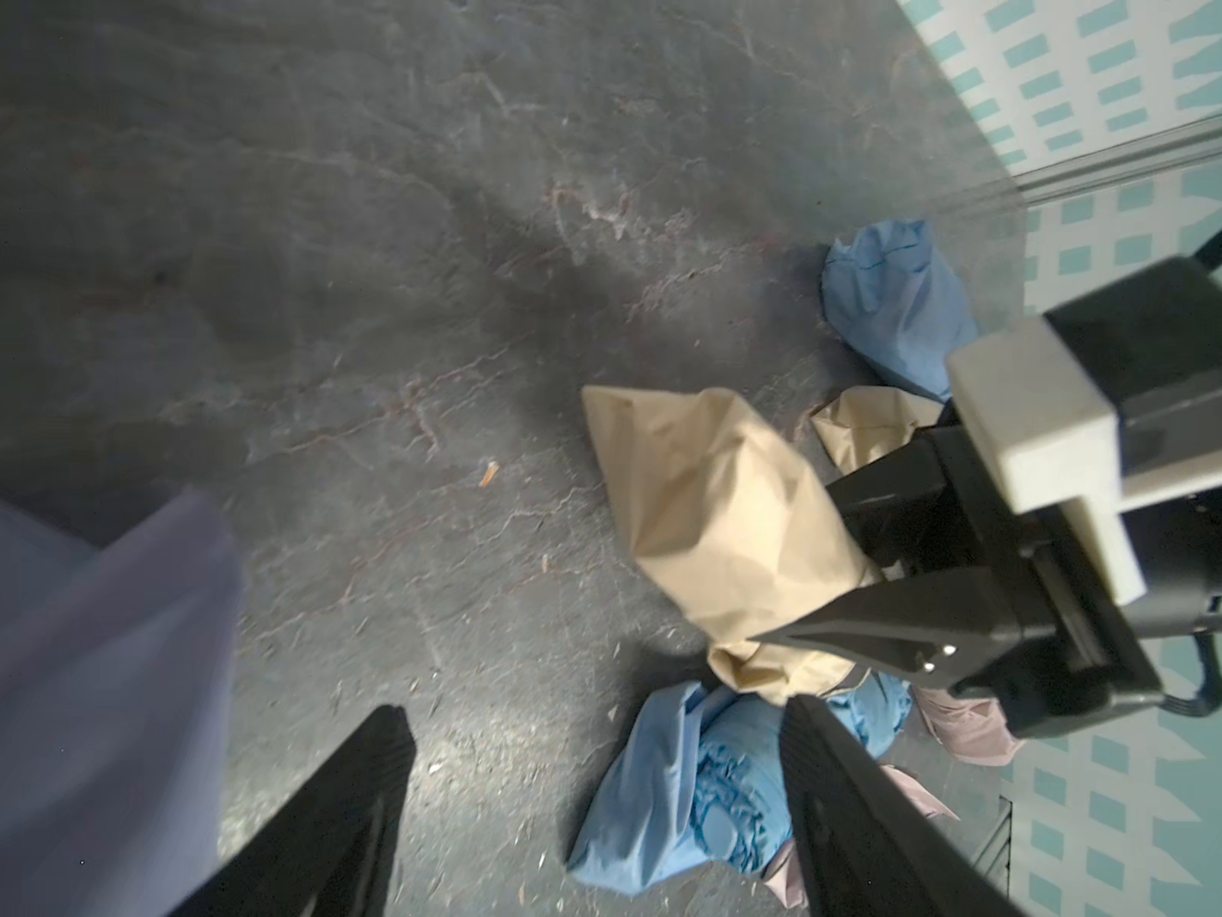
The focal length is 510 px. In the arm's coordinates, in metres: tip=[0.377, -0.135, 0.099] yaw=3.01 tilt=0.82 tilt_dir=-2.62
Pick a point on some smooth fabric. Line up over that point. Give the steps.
Smooth fabric: pixel (897, 303)
Spot straight below the gripper: (416, 620)
Gap right in the picture ≈ 0.250 m
Gap up in the picture ≈ 0.122 m
Picture right, in the arm's axes = (cos(yaw), sin(yaw)) = (cos(3.01), sin(3.01)) = (-0.991, 0.131)
Picture up, in the arm's axes = (-sin(yaw), cos(yaw)) = (-0.131, -0.991)
Move = gap right * picture right + gap up * picture up = 0.250 * (-0.991, 0.131) + 0.122 * (-0.131, -0.991) = (-0.264, -0.088) m
Goal = tip + move = (0.377, -0.135) + (-0.264, -0.088) = (0.113, -0.223) m
Length of the move = sqrt((-0.264)^2 + (-0.088)^2) = 0.278 m
Lined up before the move (within 0.02 m)? 0.278 >= 0.02, so no
